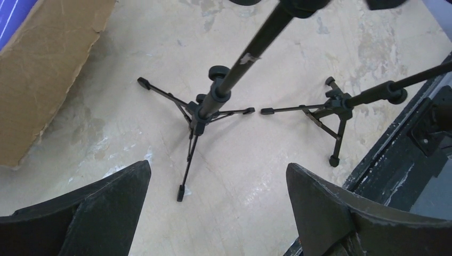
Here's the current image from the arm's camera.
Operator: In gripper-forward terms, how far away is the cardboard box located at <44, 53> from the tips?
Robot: approximately 11.1 centimeters
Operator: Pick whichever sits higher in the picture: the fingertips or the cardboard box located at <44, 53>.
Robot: the cardboard box located at <44, 53>
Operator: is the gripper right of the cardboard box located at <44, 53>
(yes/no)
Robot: yes
